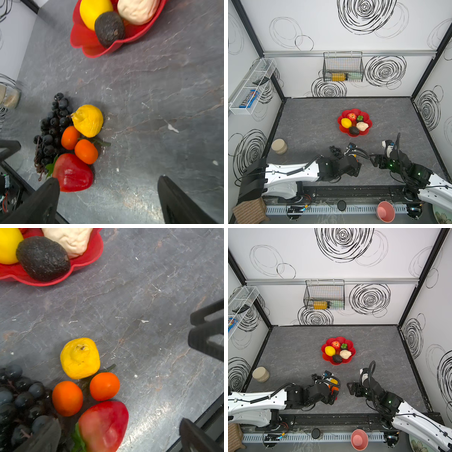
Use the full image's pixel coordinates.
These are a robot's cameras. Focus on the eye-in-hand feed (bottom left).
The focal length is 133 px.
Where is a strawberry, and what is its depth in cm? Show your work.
Pixel: (104, 430)
Opposite edges: (73, 432), (124, 433)
Span in pixels = sqrt((124 - 73)**2 + (433 - 432)**2) = 51 px
Actual span ~ 6.3 cm
Distance = focal length * actual span / span in pixels = 133 * 6.3 / 51 = 16.4 cm
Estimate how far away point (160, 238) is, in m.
0.343
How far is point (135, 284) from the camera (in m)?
0.285
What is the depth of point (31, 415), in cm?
14.5
